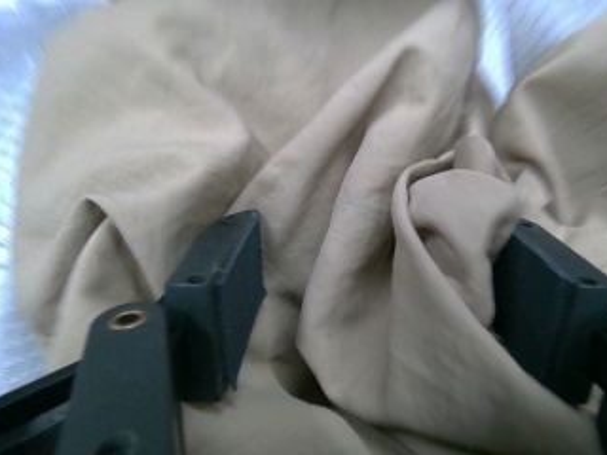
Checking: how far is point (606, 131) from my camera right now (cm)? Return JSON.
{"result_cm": 12.5}

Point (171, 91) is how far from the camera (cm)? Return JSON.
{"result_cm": 12.4}

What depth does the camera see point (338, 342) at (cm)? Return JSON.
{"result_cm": 9.2}

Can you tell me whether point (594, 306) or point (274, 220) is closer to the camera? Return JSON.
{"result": "point (594, 306)"}

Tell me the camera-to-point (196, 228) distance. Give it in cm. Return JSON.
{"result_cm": 9.7}

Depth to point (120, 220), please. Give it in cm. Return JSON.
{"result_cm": 8.8}

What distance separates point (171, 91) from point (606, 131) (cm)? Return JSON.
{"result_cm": 13.6}

